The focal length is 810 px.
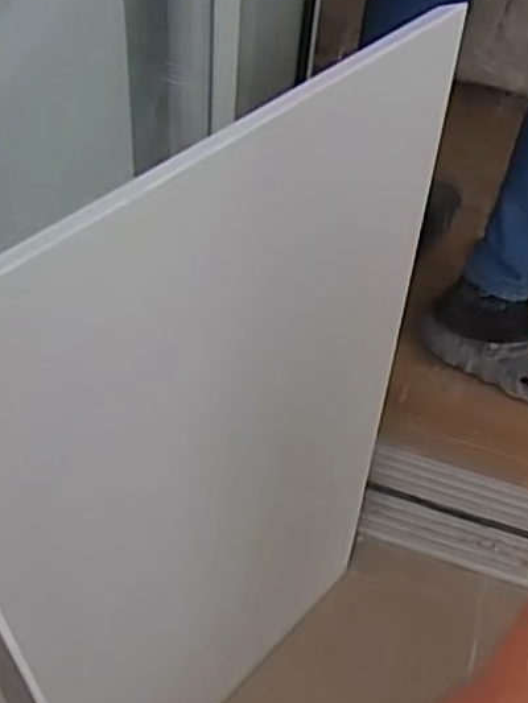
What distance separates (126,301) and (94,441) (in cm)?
8.5

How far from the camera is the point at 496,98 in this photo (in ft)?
4.91

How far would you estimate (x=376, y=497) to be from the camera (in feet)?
3.34

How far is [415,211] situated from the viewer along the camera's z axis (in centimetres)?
58.0

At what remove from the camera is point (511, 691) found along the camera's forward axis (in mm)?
221

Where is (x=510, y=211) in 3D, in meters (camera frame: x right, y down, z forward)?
(0.304, -0.172, 1.012)

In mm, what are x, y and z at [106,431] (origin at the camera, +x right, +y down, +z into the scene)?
(-84, 43, 427)

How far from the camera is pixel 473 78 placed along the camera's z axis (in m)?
1.53

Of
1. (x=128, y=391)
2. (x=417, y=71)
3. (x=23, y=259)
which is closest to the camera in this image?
(x=23, y=259)

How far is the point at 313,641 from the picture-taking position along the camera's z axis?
94.6 centimetres

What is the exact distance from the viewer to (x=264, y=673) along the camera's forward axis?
35.64 inches

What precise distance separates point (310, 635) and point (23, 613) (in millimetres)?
555

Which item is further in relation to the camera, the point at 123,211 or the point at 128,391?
the point at 128,391

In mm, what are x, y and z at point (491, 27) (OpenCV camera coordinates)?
(406, -578, 1474)

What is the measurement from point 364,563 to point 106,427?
631mm

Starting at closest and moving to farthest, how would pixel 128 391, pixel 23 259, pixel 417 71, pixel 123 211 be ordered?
1. pixel 23 259
2. pixel 123 211
3. pixel 128 391
4. pixel 417 71

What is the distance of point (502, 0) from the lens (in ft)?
4.73

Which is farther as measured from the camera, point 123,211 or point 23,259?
point 123,211

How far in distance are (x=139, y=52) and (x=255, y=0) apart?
0.12 m

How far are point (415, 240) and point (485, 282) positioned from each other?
476mm

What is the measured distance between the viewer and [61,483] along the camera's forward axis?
42.2 cm

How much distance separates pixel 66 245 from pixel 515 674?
229mm

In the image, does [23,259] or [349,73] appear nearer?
[23,259]
